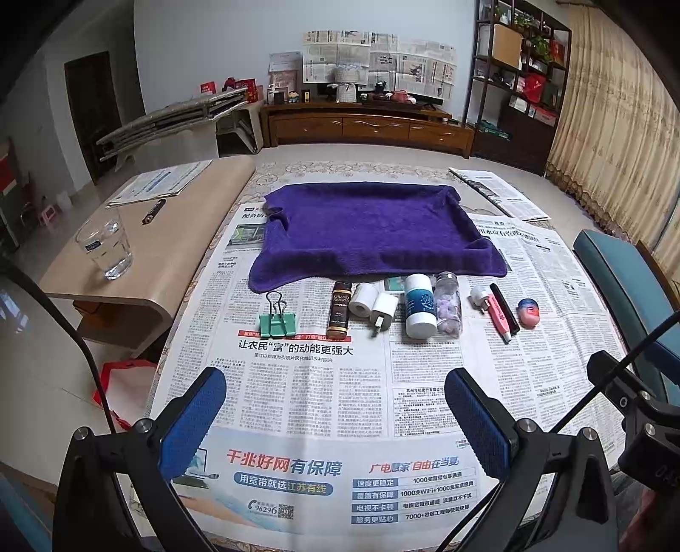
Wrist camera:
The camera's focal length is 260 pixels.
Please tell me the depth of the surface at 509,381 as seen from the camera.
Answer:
Close to 0.254 metres.
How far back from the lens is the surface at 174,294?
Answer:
Roughly 0.317 metres.
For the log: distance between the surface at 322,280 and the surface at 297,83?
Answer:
I'd say 2.372 metres.
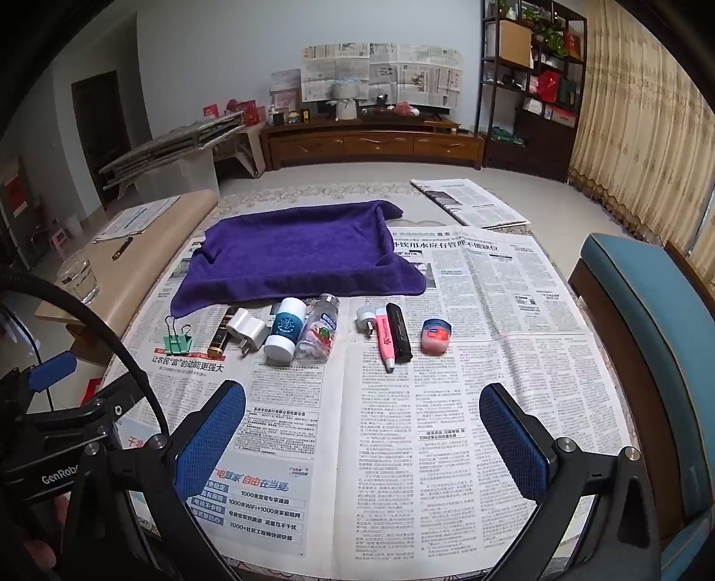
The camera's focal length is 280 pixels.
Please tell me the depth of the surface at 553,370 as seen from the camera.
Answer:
Close to 0.285 metres.
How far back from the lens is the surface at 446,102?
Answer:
Roughly 1.735 metres.
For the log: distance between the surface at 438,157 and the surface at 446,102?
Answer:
I'd say 0.513 metres.
